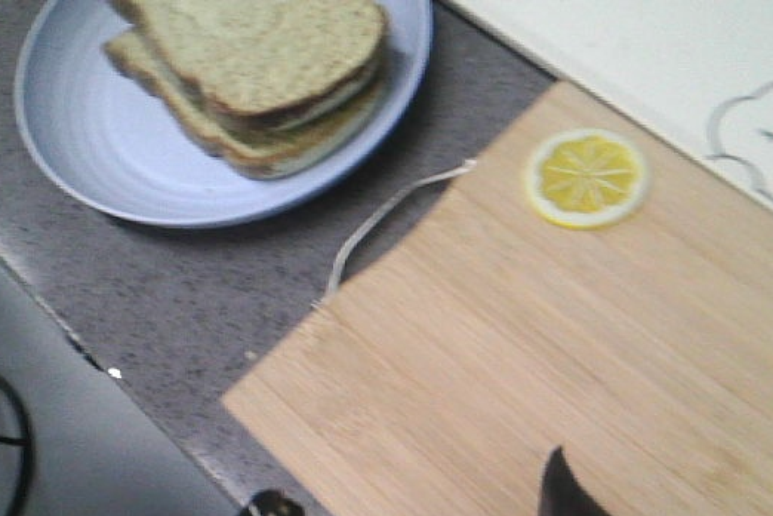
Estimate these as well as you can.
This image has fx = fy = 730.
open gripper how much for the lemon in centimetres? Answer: 5.8
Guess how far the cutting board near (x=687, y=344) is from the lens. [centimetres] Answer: 32.4
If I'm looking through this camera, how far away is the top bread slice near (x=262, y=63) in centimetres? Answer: 35.6
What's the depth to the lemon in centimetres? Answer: 35.5
